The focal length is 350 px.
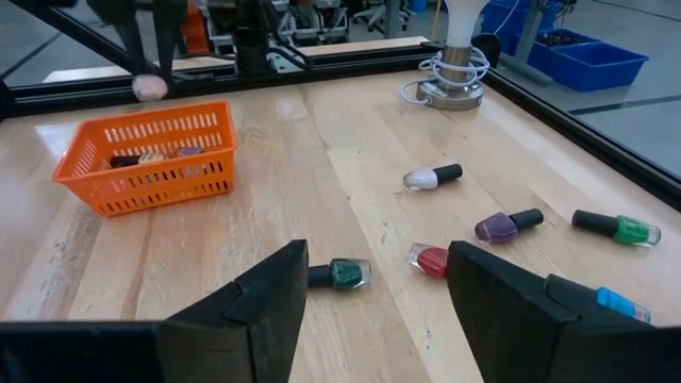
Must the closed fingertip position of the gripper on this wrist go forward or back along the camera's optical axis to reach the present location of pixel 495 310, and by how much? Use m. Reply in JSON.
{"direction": "back", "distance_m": 0.032}

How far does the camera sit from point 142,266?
283 millimetres

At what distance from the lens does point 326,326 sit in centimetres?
24.2

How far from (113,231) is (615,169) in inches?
20.56

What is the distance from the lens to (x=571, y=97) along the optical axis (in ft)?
7.910

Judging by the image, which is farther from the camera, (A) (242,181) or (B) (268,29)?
(B) (268,29)

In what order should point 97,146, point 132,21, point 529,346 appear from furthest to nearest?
point 97,146 > point 132,21 > point 529,346

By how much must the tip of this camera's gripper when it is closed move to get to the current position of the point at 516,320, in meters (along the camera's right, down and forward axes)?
(0.025, 0.008, -0.040)

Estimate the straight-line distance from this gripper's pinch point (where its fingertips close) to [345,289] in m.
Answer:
0.165

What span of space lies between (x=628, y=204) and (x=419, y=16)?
3686mm

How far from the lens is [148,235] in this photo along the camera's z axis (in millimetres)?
310

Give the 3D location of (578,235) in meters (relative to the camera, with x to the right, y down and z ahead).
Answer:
(0.210, 0.039, 0.304)

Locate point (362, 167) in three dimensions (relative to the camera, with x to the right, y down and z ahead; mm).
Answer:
(22, -27, 386)

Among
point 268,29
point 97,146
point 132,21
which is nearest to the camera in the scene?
point 132,21

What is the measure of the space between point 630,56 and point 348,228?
3.225 m

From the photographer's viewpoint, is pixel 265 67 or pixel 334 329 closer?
pixel 334 329

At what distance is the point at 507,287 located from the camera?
0.237 ft

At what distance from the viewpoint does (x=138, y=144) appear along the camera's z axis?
384 millimetres

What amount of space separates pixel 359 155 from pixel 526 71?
9.279 feet

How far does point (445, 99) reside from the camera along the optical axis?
0.487m

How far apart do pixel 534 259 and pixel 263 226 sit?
0.237 metres

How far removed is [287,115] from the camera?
0.485 meters

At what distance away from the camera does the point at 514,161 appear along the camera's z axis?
395 millimetres

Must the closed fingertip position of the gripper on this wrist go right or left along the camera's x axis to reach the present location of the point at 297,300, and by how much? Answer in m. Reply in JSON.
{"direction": "left", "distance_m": 0.022}

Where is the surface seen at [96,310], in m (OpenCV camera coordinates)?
(-0.182, 0.088, 0.252)

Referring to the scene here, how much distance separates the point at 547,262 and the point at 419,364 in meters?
0.145

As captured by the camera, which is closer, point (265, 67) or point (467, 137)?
point (467, 137)
